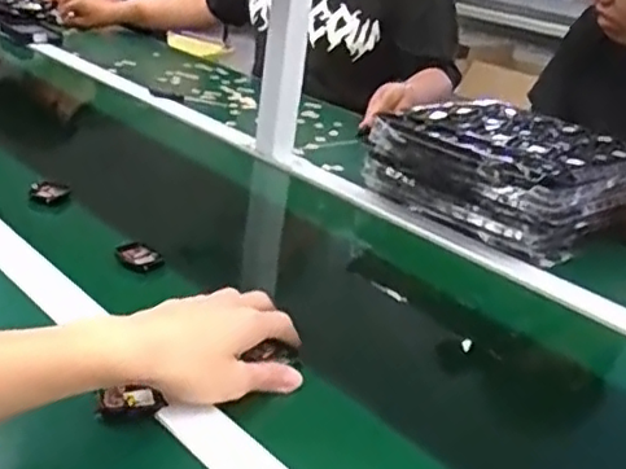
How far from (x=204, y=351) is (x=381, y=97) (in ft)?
2.530

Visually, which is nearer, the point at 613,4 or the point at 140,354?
the point at 140,354

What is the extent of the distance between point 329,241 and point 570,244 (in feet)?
2.159

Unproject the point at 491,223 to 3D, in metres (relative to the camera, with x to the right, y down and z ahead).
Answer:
(0.200, -0.012, 0.866)

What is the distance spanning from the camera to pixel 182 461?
0.484m

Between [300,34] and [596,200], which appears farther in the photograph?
[300,34]

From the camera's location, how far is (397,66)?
1490 millimetres

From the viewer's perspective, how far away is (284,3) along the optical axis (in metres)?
0.966

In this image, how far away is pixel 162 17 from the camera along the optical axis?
6.147 feet

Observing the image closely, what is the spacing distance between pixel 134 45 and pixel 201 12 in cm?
19.6

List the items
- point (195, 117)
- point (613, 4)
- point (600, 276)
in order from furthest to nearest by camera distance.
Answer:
point (195, 117) > point (613, 4) > point (600, 276)

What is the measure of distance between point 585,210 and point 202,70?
92.8cm

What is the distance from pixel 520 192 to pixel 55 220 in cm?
51.4

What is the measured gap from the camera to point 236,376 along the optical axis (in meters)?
0.536

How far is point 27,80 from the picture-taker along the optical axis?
2229mm

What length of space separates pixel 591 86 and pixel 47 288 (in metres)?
0.921

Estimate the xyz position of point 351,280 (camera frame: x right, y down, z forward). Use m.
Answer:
(0.073, 0.086, 1.437)

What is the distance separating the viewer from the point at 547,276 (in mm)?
822

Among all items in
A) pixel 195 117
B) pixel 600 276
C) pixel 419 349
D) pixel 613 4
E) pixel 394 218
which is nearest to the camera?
pixel 600 276

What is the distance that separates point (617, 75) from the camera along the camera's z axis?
4.018ft

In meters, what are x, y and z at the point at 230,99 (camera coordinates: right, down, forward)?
(-0.145, -0.237, 1.341)

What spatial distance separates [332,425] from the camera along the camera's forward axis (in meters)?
0.587

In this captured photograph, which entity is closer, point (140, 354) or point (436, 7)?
point (140, 354)
